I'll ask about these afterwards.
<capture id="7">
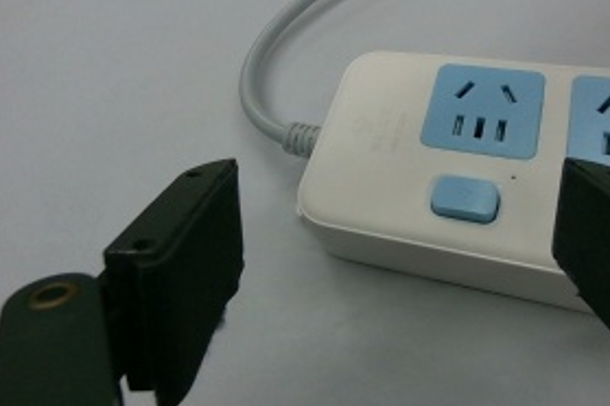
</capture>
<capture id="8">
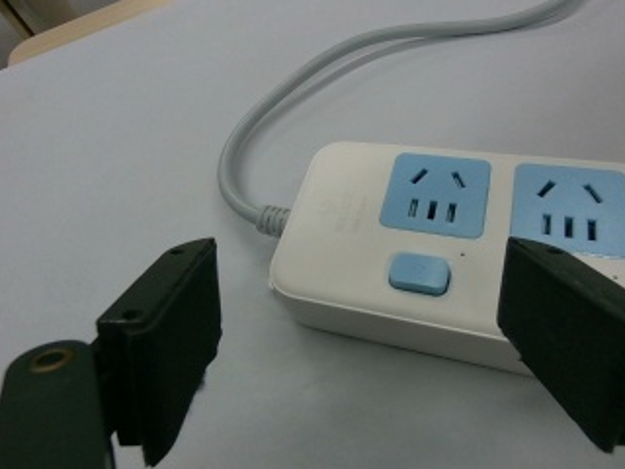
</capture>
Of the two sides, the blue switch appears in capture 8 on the right.
